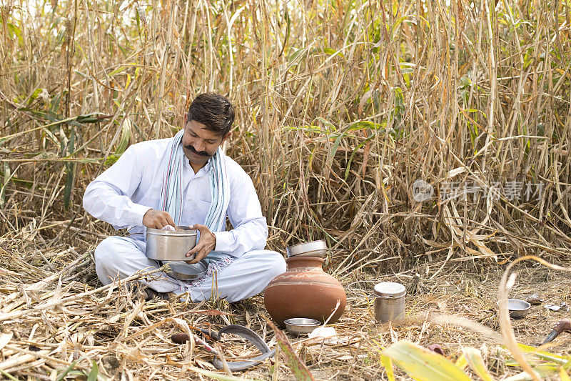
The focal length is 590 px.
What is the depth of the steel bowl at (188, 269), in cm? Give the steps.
Endpoints: (165, 271), (207, 271)
Actual size: about 20.3 cm
Apparent size = 207 - 165 = 42 px
Distance = focal length * actual size / apparent size = 590 * 20.3 / 42 = 285.2 cm
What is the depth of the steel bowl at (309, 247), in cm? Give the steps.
Endpoints: (285, 249), (327, 249)
Actual size: about 18.5 cm
Apparent size = 327 - 285 = 42 px
Distance = focal length * actual size / apparent size = 590 * 18.5 / 42 = 259.9 cm
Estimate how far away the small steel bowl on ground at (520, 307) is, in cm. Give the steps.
Endpoints: (507, 306), (530, 306)
Actual size: about 10.3 cm
Apparent size = 530 - 507 = 23 px
Distance = focal length * actual size / apparent size = 590 * 10.3 / 23 = 264.2 cm
